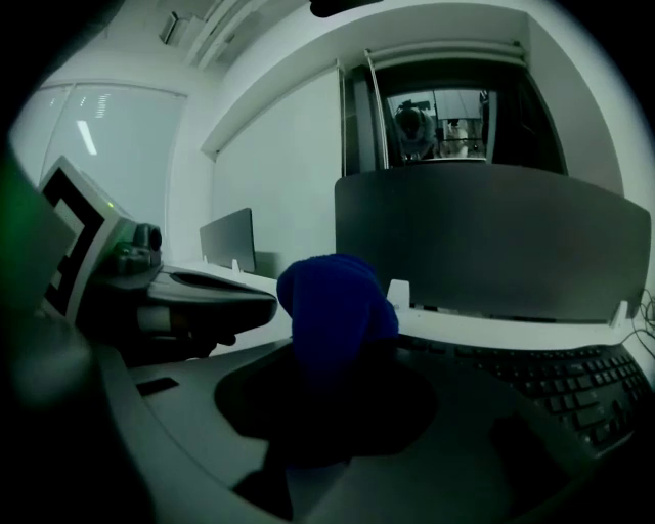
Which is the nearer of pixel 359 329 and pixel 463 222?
pixel 359 329

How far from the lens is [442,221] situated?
203mm

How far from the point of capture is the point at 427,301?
236 millimetres

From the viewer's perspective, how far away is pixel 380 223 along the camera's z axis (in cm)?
25.9

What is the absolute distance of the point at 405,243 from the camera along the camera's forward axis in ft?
0.791

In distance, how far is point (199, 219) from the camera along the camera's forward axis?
1.086 m

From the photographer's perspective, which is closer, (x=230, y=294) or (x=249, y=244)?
(x=230, y=294)

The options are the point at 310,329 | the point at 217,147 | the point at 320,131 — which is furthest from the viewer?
the point at 217,147

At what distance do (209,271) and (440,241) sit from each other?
3.136ft

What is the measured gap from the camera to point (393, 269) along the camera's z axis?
0.261m

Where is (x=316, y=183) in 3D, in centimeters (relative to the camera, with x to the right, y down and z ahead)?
(-4.6, -30.8, 55.5)

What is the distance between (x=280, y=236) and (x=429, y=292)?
0.630 meters

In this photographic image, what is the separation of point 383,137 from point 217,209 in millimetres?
1292

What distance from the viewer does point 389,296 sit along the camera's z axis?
26.5 centimetres

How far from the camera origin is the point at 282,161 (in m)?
0.633

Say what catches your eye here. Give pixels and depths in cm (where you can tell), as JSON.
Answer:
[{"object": "cloth", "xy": [332, 302], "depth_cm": 7.0}, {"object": "dark divider panel", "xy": [491, 239]}]

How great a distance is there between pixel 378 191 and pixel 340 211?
3.26 inches

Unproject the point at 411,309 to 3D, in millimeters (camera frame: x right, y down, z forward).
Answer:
(154, 86, 258)
